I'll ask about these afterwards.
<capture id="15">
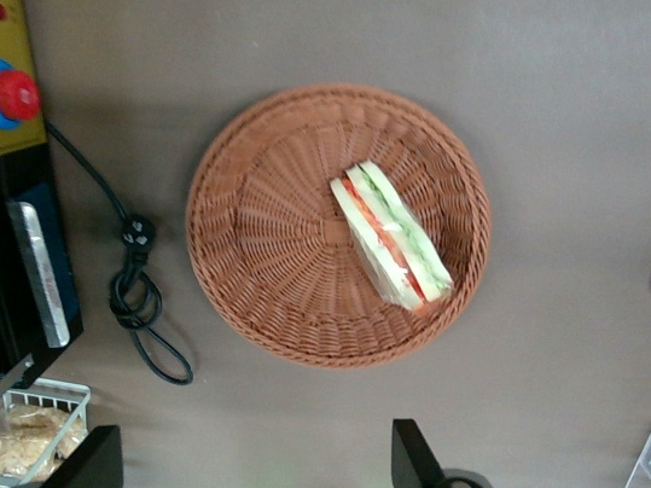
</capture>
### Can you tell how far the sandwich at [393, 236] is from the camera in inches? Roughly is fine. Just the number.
16

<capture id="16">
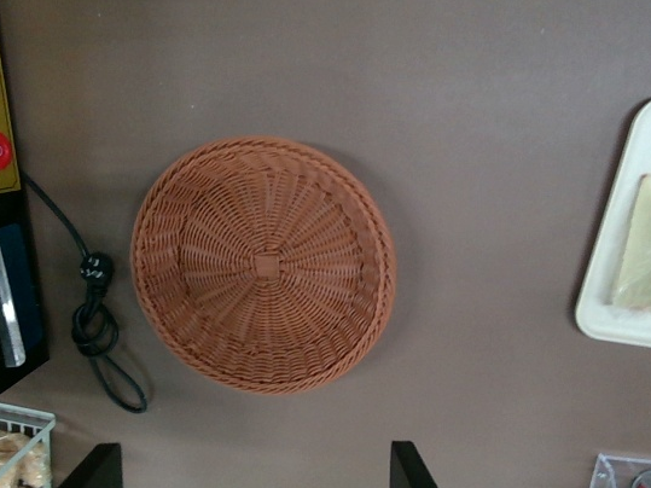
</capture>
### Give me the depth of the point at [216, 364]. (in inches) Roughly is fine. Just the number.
22

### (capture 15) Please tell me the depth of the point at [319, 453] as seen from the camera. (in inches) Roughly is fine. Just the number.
25

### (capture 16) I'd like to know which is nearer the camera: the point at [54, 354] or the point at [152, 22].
point at [152, 22]

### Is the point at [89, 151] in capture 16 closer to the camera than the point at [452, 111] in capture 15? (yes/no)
no

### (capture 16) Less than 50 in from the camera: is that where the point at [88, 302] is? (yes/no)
yes

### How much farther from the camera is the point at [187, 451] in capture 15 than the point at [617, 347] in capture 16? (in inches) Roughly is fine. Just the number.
4

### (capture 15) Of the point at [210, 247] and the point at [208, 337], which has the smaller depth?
point at [210, 247]

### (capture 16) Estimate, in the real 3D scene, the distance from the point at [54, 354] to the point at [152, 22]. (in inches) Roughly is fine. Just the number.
17

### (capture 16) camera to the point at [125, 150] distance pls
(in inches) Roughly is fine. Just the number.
21

